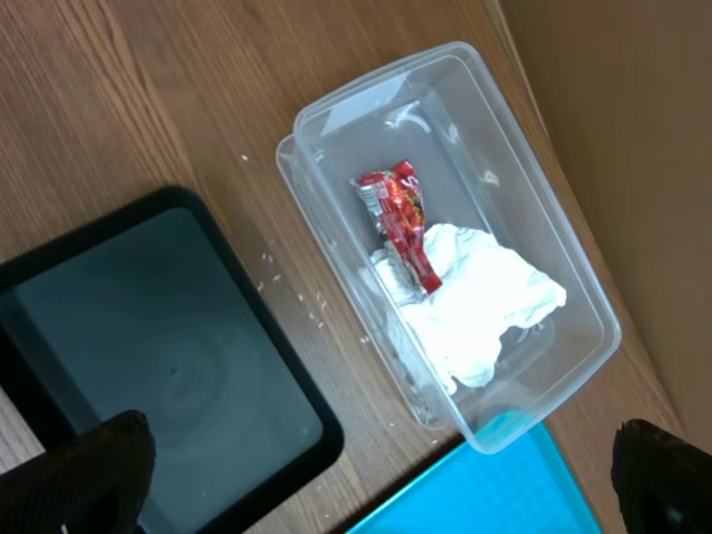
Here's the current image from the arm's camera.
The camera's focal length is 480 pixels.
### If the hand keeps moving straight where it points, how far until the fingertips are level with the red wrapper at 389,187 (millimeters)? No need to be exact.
385 millimeters.

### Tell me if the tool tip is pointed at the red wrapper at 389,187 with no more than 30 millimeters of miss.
No.

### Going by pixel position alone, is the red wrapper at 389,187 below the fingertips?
No.

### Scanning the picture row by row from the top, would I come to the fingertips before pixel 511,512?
Yes.

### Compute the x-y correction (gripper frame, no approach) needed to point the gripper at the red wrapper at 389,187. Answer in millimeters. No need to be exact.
Right 2 millimeters, then down 63 millimeters.

